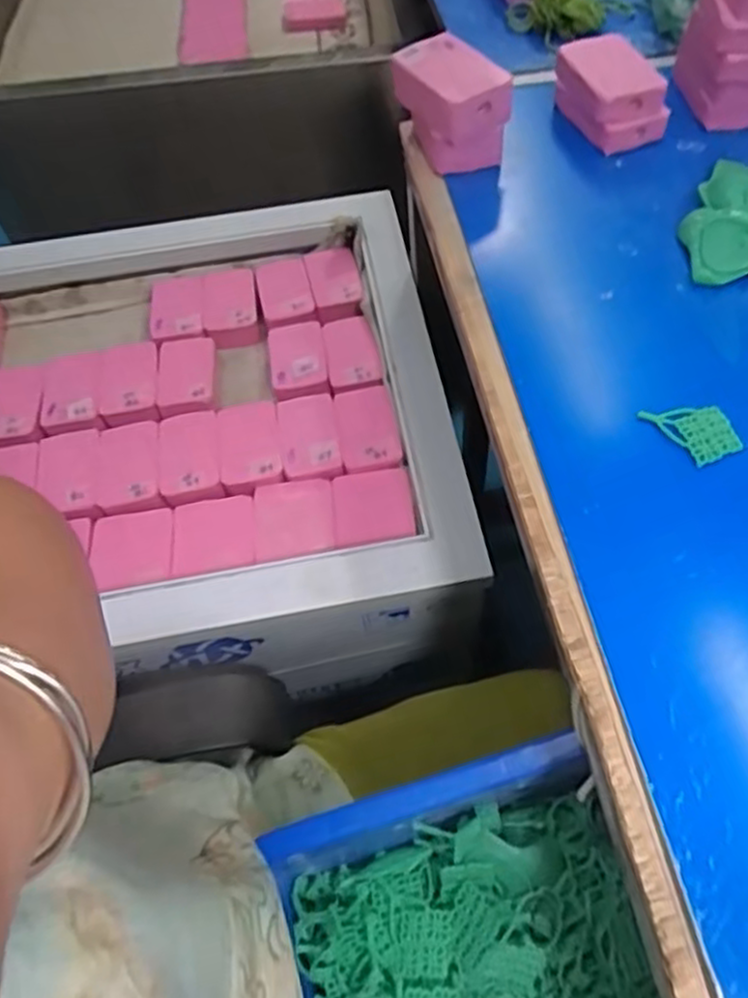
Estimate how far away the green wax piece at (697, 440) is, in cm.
33.7
